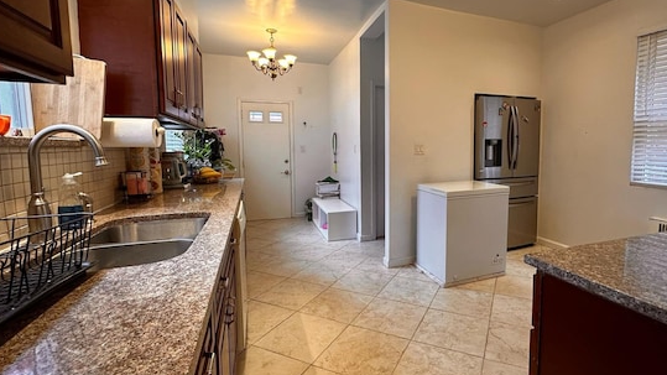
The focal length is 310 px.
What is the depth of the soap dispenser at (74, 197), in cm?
130.1
